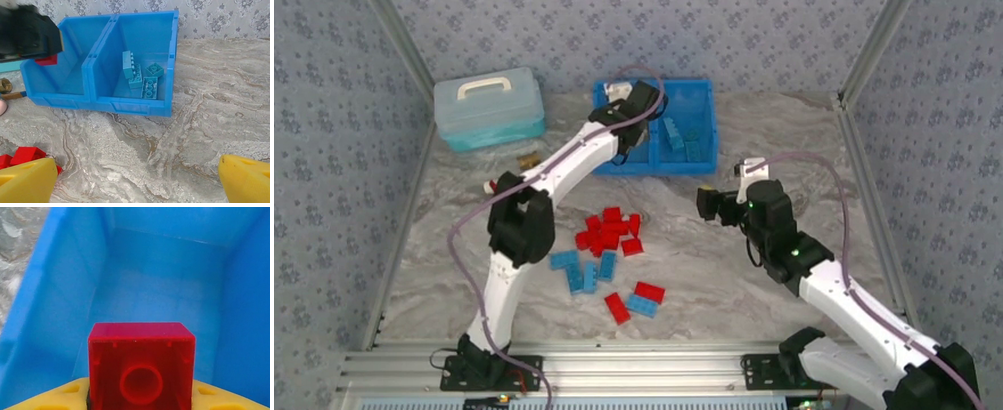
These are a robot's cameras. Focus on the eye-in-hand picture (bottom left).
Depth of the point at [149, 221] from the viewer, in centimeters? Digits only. 24.2
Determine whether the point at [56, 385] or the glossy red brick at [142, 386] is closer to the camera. glossy red brick at [142, 386]
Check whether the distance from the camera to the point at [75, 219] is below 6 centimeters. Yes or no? no
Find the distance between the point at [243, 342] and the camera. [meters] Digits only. 0.168
